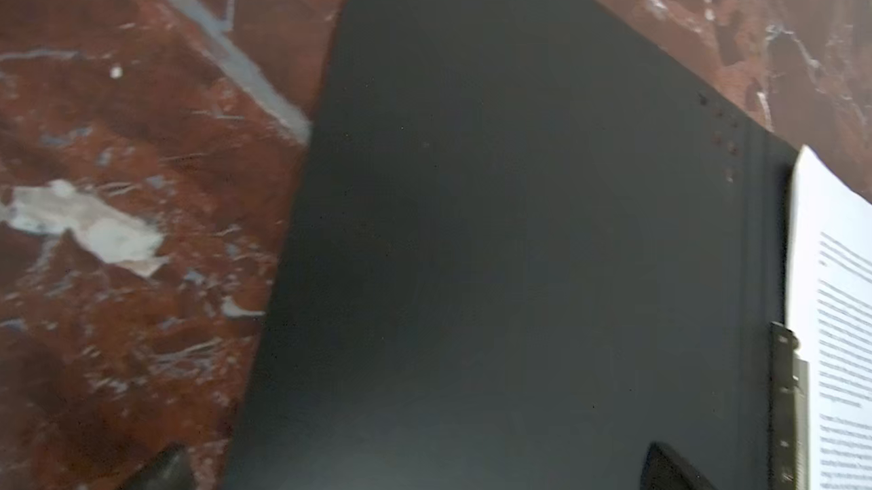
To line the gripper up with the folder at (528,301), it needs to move 4.3 centimetres to the right.
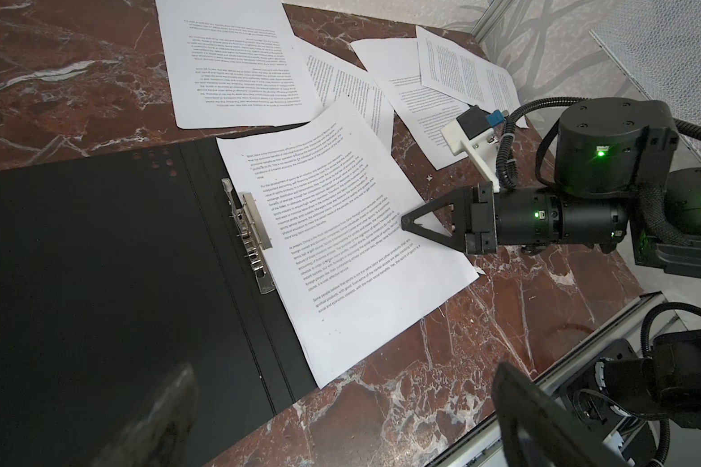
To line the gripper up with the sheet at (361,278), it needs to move 2.6 centimetres to the right.
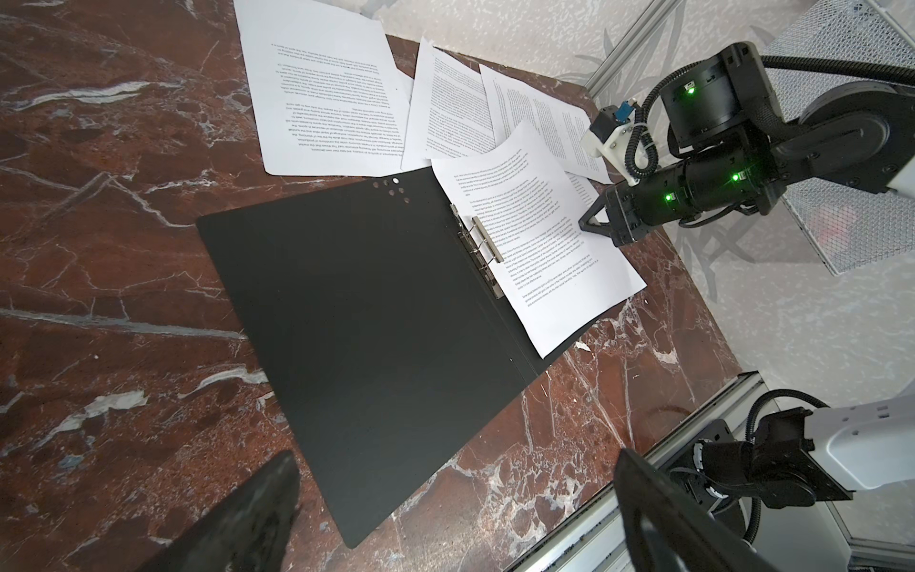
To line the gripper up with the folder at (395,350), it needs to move 6.0 centimetres to the left.
